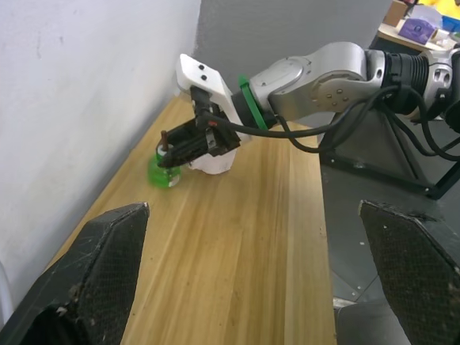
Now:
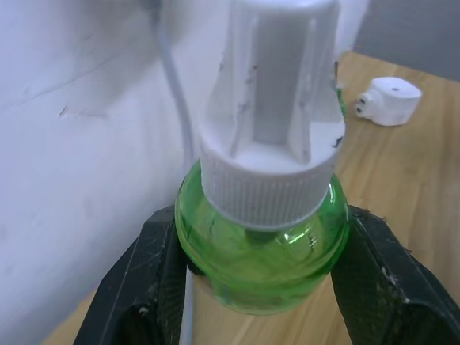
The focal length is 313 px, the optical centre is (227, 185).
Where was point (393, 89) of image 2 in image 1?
hidden
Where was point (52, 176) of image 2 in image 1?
out of view
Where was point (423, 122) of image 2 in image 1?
[245, 166]
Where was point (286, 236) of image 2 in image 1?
out of view
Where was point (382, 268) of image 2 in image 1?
on the gripper
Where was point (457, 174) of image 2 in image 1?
[269, 215]
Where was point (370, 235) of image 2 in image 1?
on the gripper
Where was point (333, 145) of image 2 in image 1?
moved
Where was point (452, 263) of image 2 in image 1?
[265, 304]
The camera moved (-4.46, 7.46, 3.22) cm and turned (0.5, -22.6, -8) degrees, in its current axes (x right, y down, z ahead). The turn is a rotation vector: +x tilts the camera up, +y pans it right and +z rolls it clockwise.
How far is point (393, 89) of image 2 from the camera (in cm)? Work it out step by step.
Same point in image 1: hidden, so can't triangulate
Estimated depth ≈ 37.2 cm
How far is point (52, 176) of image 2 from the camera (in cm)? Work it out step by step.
Same point in image 1: out of view, so can't triangulate
Estimated depth ≈ 18.2 cm
